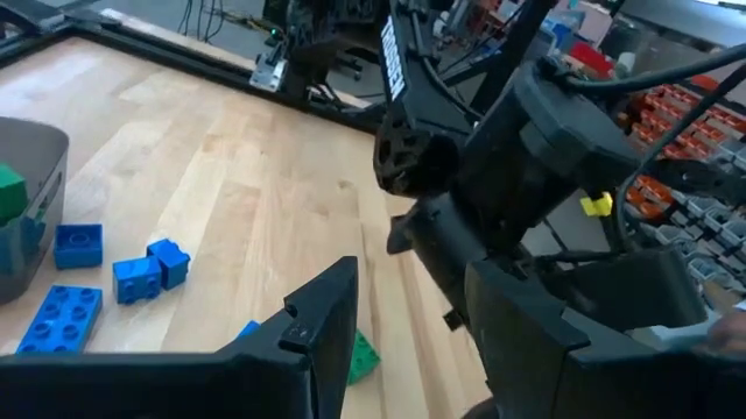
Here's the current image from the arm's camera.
How far left/right, up/down and in/out from the fingertips is the studded blue block near <135, 286>, in inches?
Approximately 8.2 inches left, 4.2 inches down and 6.8 inches forward.

fingers to the green block near <366, 360> how far
(in inches)
10.3 inches, roughly.

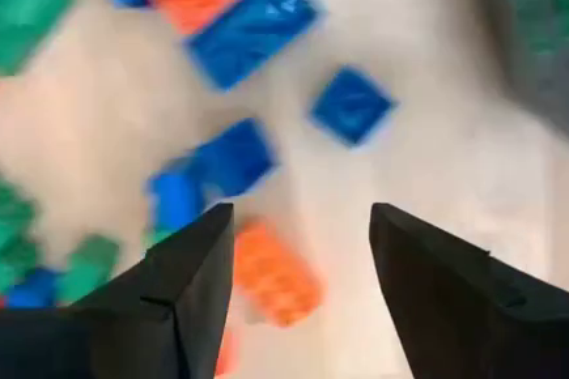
How far left/right, up/down and in/out from the fingertips is the orange block near <275, 279>, in inches?
Approximately 0.3 inches left, 4.1 inches down and 4.3 inches forward.

fingers to the small green block near <92, 262> how far
(in inches)
7.5 inches, roughly.

